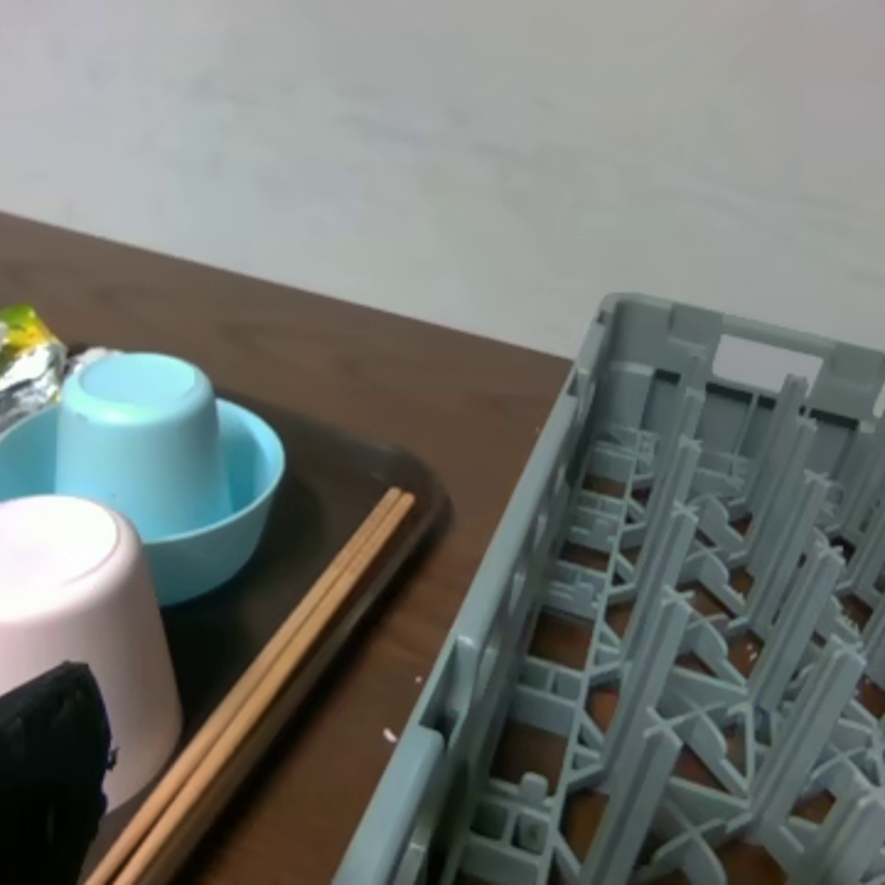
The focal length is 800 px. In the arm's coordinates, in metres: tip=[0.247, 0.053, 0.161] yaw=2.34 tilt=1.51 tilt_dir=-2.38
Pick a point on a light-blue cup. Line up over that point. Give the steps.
Light-blue cup: pixel (141, 428)
Where the gripper would land: below the picture
Error right in the picture ~ -0.118 m
Error up in the picture ~ 0.195 m
Picture right, in the arm's axes = (cos(yaw), sin(yaw)) = (cos(2.34), sin(2.34)) = (-0.696, 0.718)
Picture up, in the arm's axes = (-sin(yaw), cos(yaw)) = (-0.718, -0.696)
Move = error right * picture right + error up * picture up = -0.118 * (-0.696, 0.718) + 0.195 * (-0.718, -0.696) = (-0.058, -0.220) m
Goal = tip + move = (0.247, 0.053) + (-0.058, -0.220) = (0.189, -0.167) m
Length of the move = sqrt((-0.058)**2 + (-0.220)**2) = 0.228 m
Already lined up (within 0.02 m)? 0.228 >= 0.02, so no
